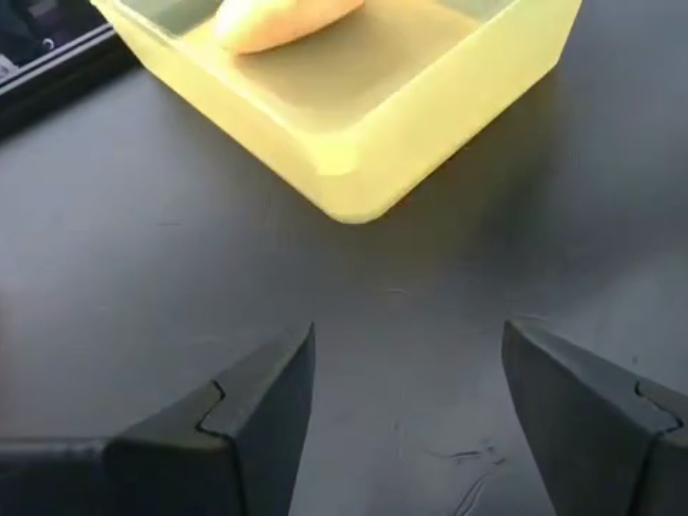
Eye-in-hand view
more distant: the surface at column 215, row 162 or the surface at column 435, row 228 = the surface at column 215, row 162
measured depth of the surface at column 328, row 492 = 16.9 cm
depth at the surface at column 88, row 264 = 25.3 cm
